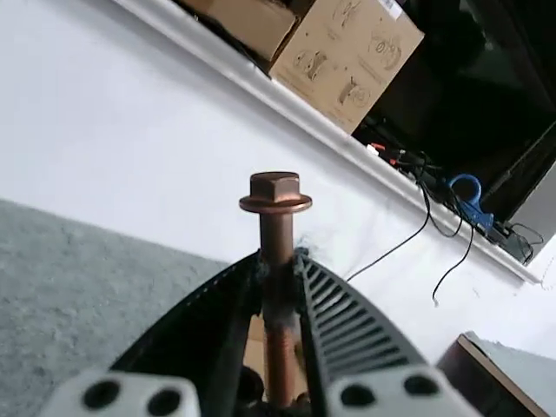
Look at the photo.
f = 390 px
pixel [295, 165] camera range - 59 centimetres
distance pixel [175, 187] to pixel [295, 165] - 18 centimetres
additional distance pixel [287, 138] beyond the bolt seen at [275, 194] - 44 centimetres
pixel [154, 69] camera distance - 43 centimetres
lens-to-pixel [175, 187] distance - 51 centimetres
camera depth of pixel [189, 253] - 58 centimetres
